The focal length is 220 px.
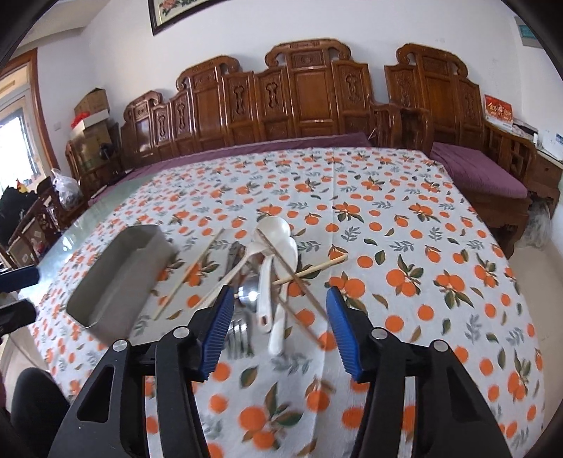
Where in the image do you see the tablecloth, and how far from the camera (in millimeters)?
(281,415), 142 millimeters

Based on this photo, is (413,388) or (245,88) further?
(245,88)

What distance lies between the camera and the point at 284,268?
270 mm

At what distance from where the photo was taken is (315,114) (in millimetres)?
1124

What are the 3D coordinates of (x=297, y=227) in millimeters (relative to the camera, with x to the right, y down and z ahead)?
(28, -16, 343)

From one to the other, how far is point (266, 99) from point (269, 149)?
39.0 cm

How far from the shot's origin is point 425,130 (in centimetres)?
56.5

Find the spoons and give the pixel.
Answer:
(265, 289)

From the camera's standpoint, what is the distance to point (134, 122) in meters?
1.417

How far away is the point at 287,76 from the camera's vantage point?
1052 mm

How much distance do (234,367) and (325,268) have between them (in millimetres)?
160

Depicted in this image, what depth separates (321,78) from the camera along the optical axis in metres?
1.013

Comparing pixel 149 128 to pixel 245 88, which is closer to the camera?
pixel 245 88

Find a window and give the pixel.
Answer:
(13, 141)

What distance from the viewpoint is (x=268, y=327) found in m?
0.212

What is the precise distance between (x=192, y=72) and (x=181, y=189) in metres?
1.224

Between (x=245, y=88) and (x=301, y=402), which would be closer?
(x=301, y=402)

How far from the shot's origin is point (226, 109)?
1.231 meters

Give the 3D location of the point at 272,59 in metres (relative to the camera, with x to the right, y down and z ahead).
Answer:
(-0.047, -1.099, 1.006)

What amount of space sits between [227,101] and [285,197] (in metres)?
1.187
